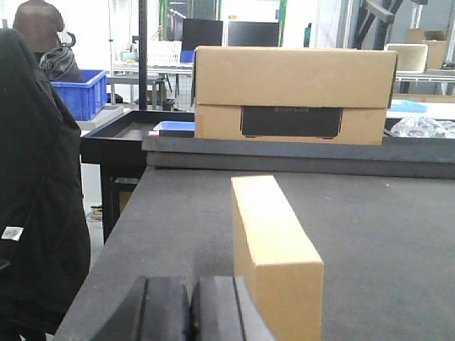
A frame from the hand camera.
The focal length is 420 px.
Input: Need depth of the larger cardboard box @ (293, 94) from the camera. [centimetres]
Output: 100.4 cm
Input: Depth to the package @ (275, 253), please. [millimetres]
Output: 338 mm
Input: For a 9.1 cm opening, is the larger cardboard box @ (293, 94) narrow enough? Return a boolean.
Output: false
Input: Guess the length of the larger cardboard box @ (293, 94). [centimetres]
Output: 46.9 cm
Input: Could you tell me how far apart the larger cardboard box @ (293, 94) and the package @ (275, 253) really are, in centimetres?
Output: 74.5 cm
